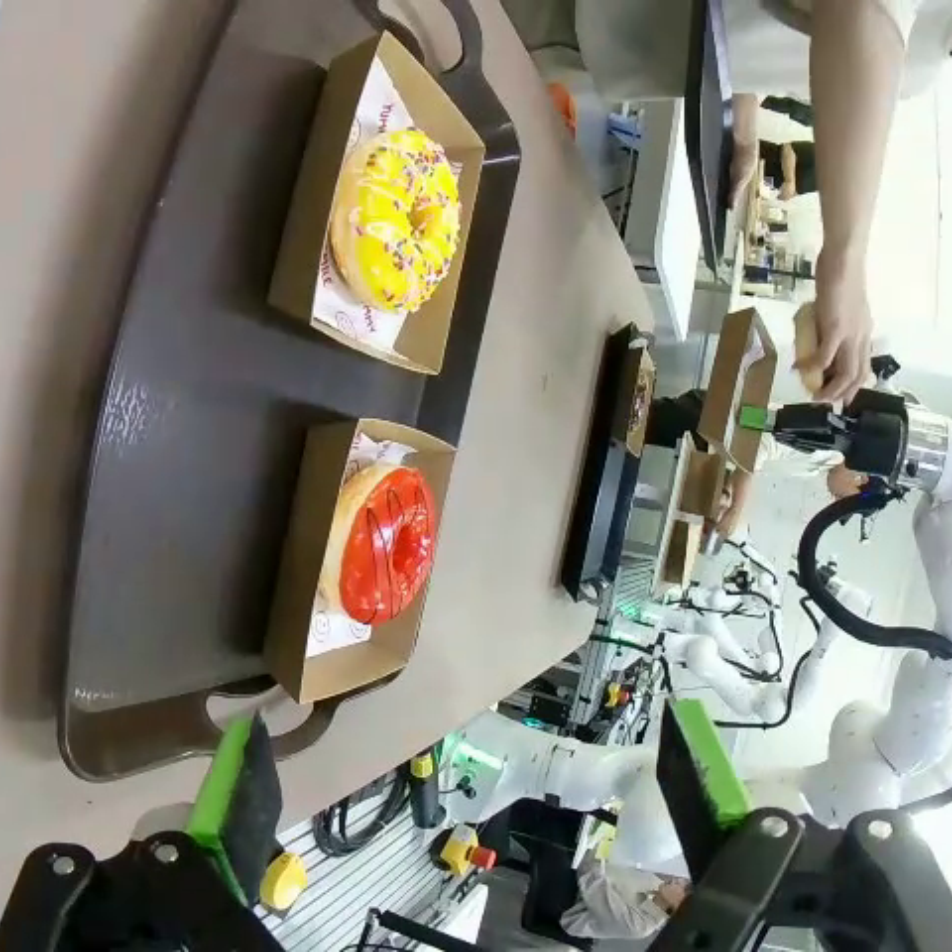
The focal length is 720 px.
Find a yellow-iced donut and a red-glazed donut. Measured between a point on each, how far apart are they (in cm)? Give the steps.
Yellow-iced donut: pixel (393, 219), depth ~ 32.6 cm
Red-glazed donut: pixel (381, 546), depth ~ 39.4 cm
Difference across the image ~ 16.1 cm
Depth difference = 39.4 - 32.6 = 6.8 cm
Straight-line distance = sqrt(difference across the image**2 + depth difference**2) = sqrt(16.1**2 + 6.8**2) = 17.5 cm
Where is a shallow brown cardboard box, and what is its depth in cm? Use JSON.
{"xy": [421, 346], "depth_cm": 40.6}
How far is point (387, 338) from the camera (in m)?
0.399
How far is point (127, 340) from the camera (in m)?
0.246
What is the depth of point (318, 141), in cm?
29.6
